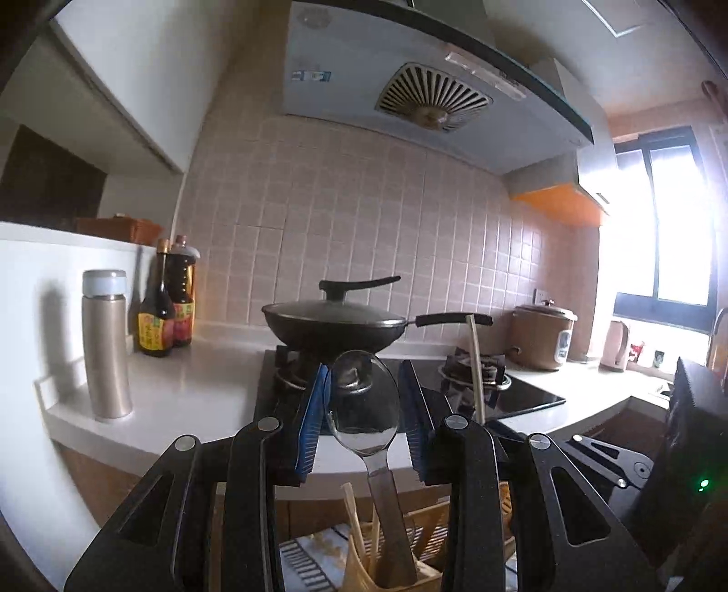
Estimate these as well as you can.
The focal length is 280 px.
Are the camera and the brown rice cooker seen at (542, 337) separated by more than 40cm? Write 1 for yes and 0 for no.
1

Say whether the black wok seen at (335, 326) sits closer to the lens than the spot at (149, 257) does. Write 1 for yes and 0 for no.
1

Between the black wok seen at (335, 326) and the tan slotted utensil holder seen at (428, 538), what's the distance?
About 13.7in.

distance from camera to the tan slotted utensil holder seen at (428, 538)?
About 8.2in.

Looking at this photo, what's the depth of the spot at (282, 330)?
About 19.9in.

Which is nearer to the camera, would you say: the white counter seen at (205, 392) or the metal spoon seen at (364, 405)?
The metal spoon.

